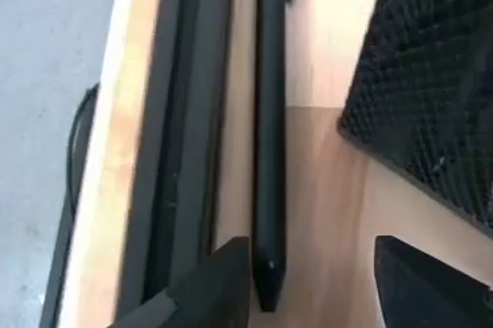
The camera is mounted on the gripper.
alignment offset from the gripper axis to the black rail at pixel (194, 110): 3 centimetres left; 3 centimetres up
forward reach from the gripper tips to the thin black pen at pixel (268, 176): 2 centimetres
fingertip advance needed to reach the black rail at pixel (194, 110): 3 centimetres
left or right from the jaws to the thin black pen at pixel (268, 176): left
